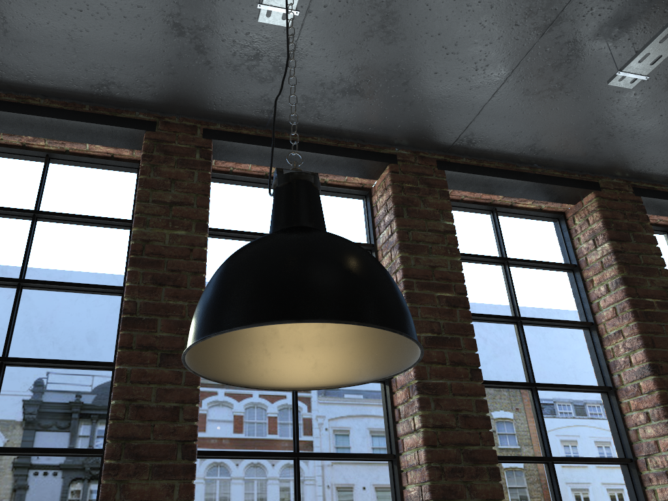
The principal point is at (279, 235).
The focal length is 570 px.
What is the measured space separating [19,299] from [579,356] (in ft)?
9.02

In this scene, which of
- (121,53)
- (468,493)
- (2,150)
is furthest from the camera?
(2,150)

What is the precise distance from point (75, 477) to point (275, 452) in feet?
2.57

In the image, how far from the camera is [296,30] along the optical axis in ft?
7.57

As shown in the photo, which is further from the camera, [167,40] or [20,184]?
[20,184]

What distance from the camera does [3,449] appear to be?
7.05ft

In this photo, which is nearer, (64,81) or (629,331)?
(64,81)

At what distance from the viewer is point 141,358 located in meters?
2.17

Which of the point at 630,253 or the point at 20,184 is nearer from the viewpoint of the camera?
the point at 20,184

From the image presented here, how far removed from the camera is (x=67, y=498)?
2.15m

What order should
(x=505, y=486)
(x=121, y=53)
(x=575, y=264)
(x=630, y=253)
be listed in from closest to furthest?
(x=121, y=53) < (x=505, y=486) < (x=630, y=253) < (x=575, y=264)

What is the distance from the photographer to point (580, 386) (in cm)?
287

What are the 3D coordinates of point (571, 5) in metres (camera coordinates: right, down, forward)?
(1.13, -0.89, 2.22)

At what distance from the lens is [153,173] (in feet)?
8.43

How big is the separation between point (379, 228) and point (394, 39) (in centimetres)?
98

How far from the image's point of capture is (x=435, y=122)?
9.26 ft

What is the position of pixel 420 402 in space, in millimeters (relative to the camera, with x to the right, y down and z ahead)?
(580, 685, 2356)

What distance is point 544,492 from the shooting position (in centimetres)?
260

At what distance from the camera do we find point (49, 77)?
2.52m

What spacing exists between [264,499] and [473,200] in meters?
1.95

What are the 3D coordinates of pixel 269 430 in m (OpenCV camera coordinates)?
(-0.04, 0.83, 2.45)

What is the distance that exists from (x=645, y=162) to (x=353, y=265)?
2.76 meters

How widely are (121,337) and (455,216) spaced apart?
1.96 meters
